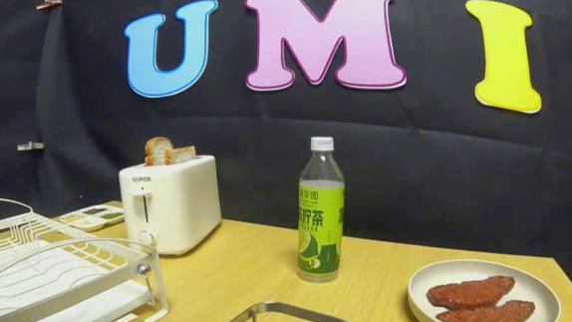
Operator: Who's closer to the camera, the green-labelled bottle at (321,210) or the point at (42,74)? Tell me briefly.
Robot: Going with the green-labelled bottle at (321,210).
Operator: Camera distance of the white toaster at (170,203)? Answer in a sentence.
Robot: I'd estimate 0.480 m.
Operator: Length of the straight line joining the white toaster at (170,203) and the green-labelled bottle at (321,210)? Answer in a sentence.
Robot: They're about 0.237 m apart.
